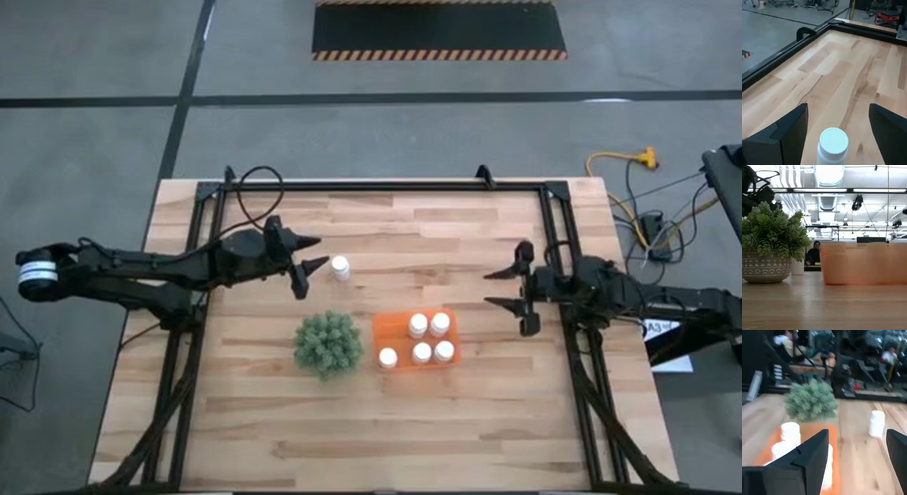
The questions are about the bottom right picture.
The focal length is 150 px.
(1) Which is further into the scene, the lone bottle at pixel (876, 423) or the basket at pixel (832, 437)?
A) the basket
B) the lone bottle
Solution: B
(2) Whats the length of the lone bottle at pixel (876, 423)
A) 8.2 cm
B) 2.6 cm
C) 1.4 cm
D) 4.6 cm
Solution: A
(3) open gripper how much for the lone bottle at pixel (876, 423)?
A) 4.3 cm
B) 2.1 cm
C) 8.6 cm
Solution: A
